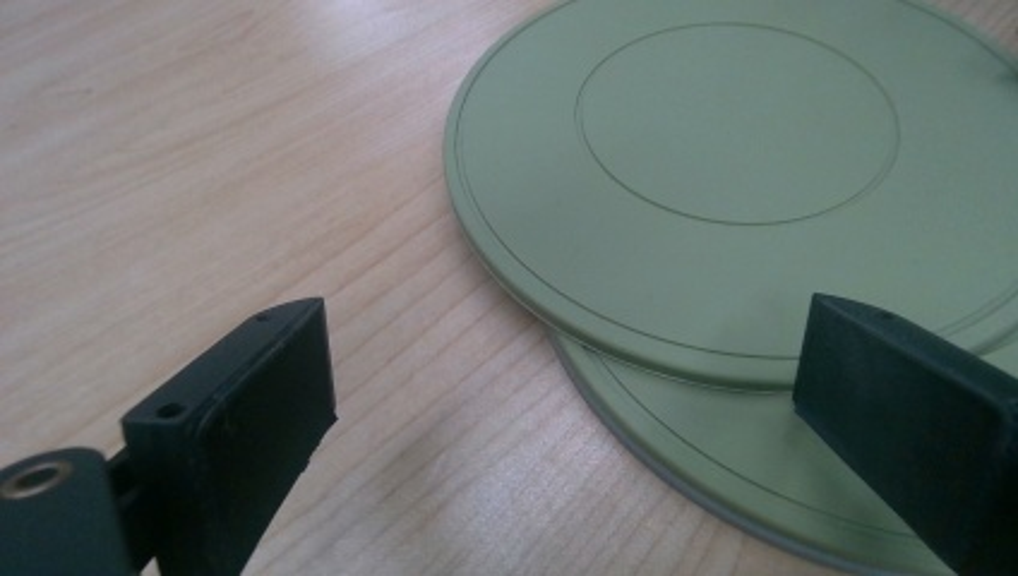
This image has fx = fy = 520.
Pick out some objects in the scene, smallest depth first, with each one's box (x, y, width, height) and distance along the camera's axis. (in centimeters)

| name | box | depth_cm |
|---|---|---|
| green round placemat | [552, 331, 399, 243] | 10.1 |
| green round placemat | [444, 0, 574, 391] | 13.4 |

